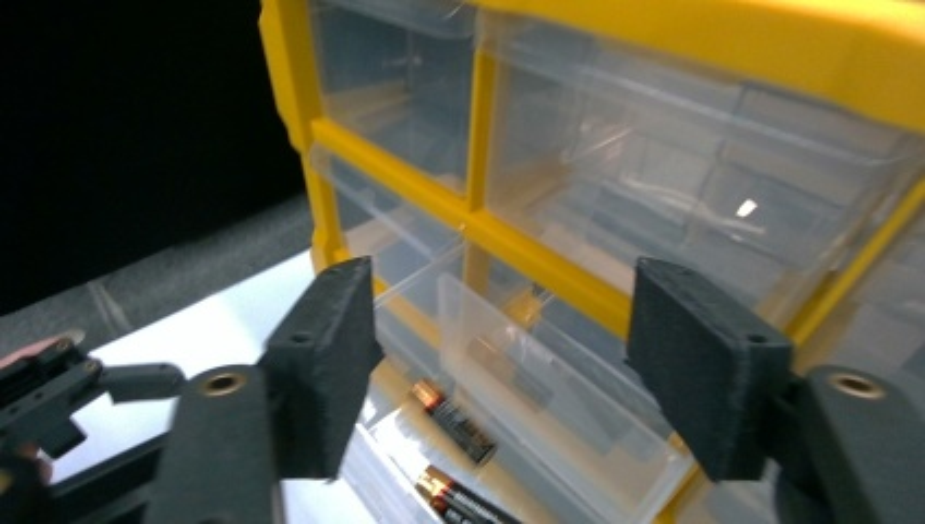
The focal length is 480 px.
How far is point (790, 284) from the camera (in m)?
0.123
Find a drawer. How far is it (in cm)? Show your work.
Position in the image: (666, 160)
Opposite edges: (494, 129), (854, 235)
Span in pixels = sqrt((854 - 494)^2 + (235 - 129)^2) = 375 px
True span: about 11.0 cm
Depth = focal length * true span / span in pixels = 480 * 11.0 / 375 = 14.1 cm
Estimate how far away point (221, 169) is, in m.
1.248
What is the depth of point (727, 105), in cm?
10.7
